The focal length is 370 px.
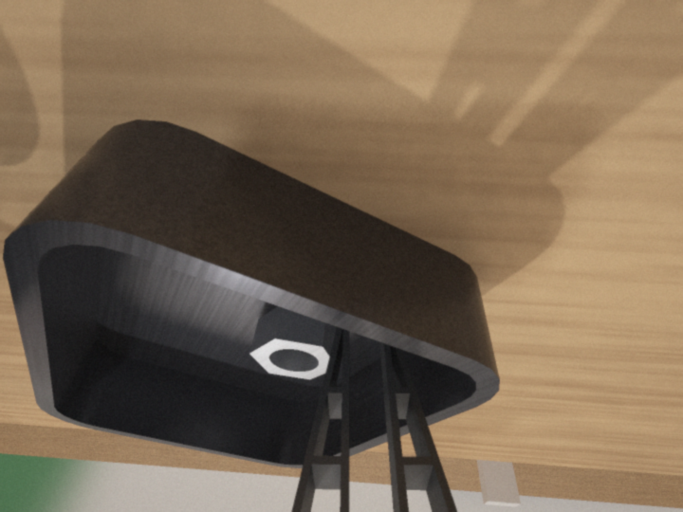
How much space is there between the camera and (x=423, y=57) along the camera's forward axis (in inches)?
2.64

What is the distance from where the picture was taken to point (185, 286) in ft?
0.396

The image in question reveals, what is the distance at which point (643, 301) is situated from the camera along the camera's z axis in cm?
11.5

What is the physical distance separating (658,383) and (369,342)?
0.404 feet

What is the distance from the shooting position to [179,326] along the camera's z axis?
0.460 feet

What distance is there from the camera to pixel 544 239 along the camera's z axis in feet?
0.323

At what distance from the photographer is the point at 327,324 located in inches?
4.87

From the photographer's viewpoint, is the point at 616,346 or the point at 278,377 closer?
the point at 616,346

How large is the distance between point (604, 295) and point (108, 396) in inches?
7.28

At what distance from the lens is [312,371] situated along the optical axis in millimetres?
129

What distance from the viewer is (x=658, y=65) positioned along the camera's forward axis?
6.6 centimetres

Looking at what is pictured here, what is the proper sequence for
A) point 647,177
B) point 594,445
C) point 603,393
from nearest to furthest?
point 647,177 → point 603,393 → point 594,445

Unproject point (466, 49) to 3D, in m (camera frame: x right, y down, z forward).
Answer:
(0.022, -0.036, 0.066)

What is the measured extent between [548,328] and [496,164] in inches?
2.97

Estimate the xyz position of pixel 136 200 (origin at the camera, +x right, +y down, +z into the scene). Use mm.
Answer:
(-36, -10, 65)

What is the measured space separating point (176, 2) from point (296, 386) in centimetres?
15.3

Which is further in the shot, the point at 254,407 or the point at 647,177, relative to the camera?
the point at 254,407
